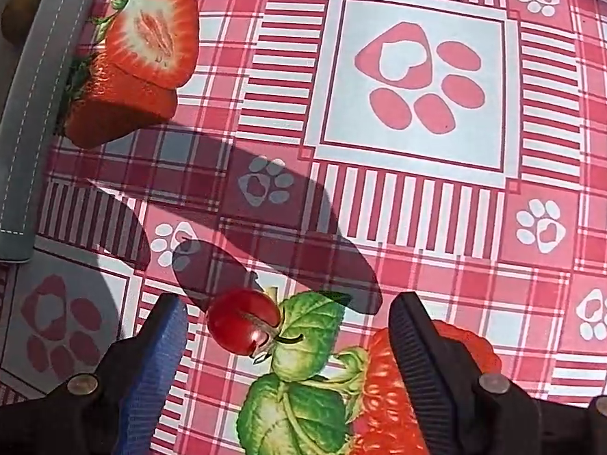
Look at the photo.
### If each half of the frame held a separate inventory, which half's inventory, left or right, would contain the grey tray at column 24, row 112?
left

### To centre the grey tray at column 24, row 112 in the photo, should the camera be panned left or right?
left

